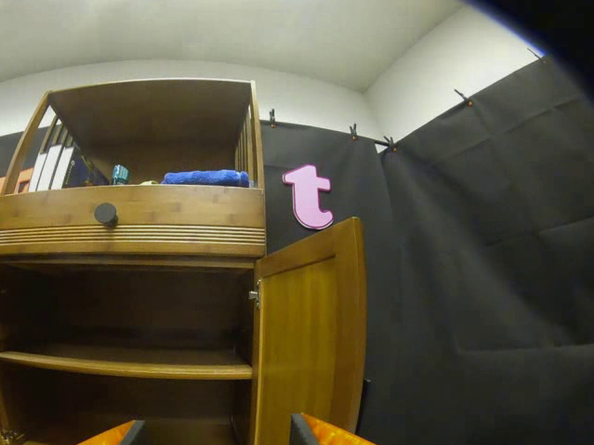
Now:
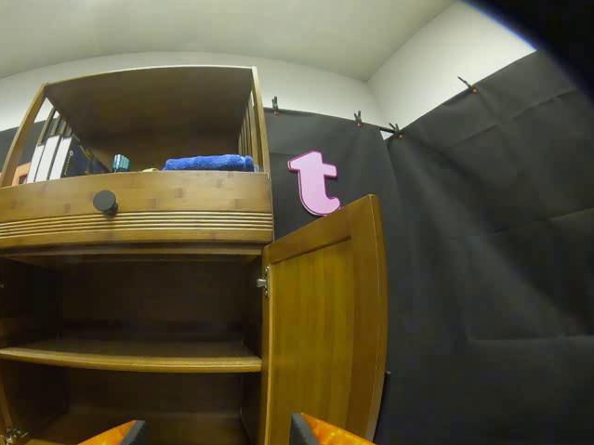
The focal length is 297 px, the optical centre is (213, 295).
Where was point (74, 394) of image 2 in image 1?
[69, 398]
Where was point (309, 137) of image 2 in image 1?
[304, 149]
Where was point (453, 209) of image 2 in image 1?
[444, 222]
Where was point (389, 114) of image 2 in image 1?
[385, 127]
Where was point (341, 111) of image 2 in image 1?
[337, 123]
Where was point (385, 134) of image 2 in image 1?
[379, 147]
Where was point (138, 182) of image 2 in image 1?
[137, 195]
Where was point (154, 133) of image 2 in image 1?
[153, 144]
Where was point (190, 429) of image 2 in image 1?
[181, 434]
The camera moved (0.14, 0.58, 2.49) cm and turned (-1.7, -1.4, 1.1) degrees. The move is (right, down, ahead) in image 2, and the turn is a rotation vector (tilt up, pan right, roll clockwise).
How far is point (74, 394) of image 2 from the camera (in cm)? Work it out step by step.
Match in image 1: (69, 398)
Lens distortion: too large to triangulate
Depth by eye ≈ 77.8 cm
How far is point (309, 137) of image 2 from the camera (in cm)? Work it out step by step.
Match in image 1: (304, 149)
Lens distortion: too large to triangulate
Depth by eye ≈ 96.9 cm
